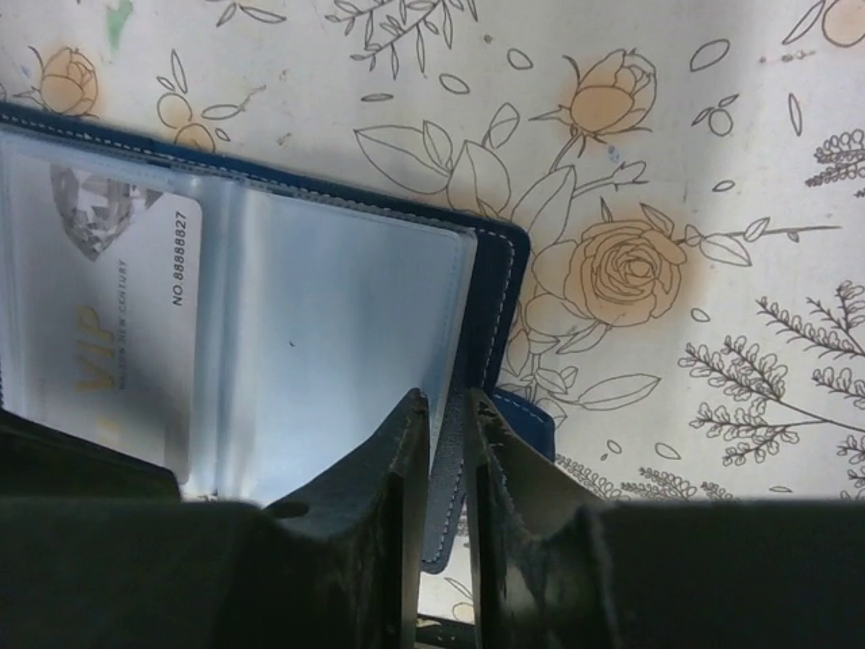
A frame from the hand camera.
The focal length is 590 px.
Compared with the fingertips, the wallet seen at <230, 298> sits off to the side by 6 cm left.
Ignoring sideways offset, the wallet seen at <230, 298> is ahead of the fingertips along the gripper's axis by 2 cm.
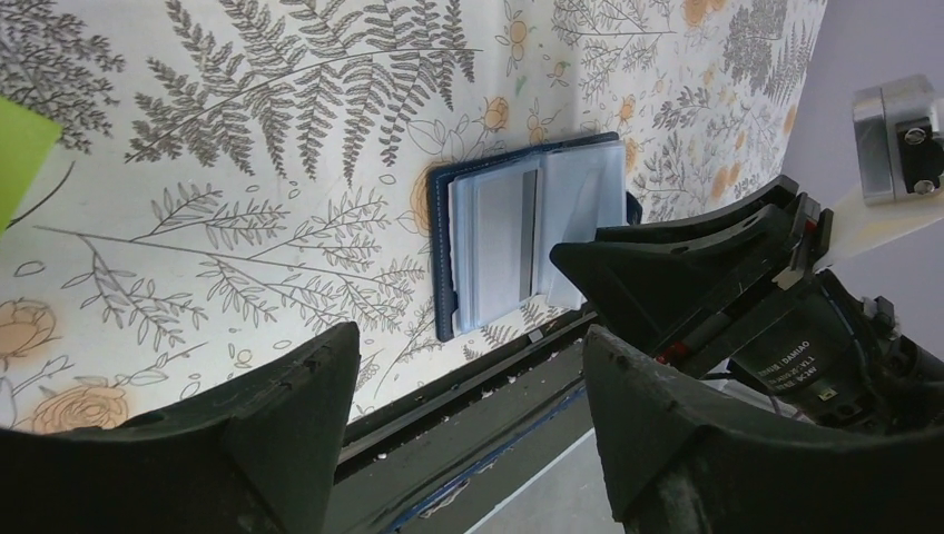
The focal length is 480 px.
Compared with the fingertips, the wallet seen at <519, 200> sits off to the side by 3 cm right.
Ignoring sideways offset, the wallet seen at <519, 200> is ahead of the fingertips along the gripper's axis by 13 cm.
